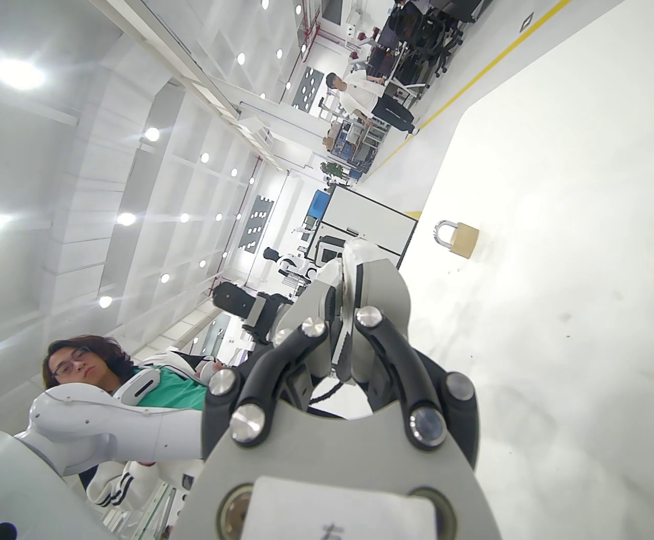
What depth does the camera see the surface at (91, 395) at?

0.396 metres.

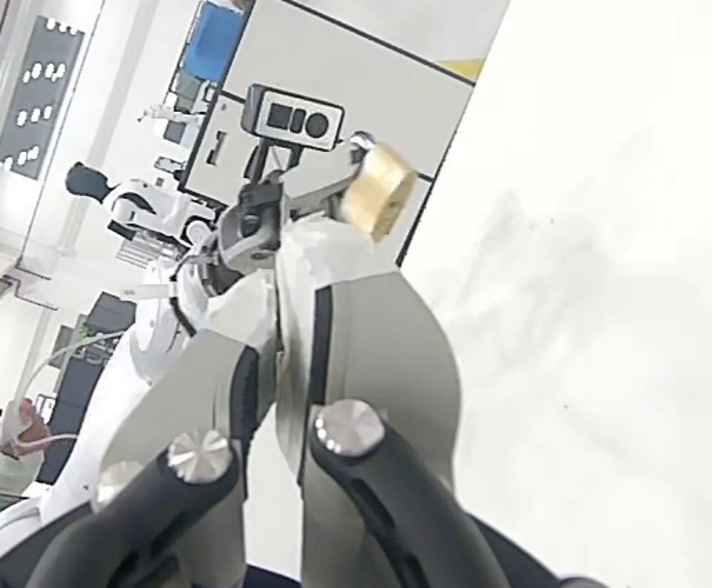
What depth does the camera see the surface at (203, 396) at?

0.101 metres.

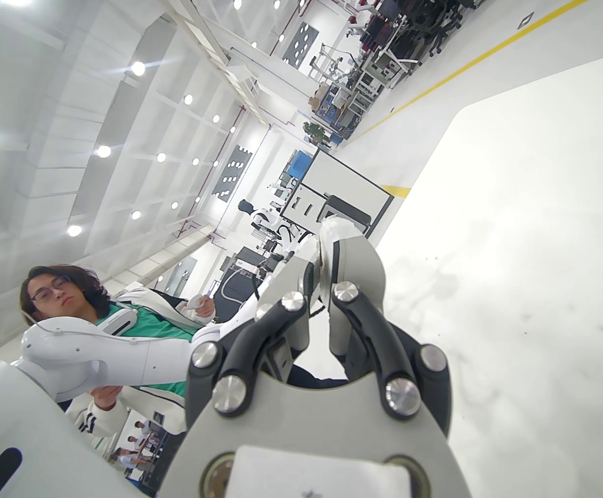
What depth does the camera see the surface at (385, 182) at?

2.584 metres.

